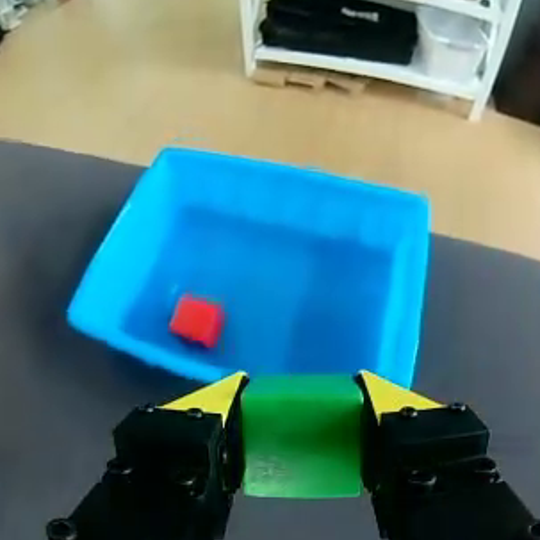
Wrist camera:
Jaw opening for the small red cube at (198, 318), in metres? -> 0.036 metres
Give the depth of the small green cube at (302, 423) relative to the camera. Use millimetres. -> 92 millimetres
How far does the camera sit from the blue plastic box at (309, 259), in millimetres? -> 327 millimetres
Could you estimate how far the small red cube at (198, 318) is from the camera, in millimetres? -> 262 millimetres
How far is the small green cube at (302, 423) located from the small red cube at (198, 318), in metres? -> 0.188 metres
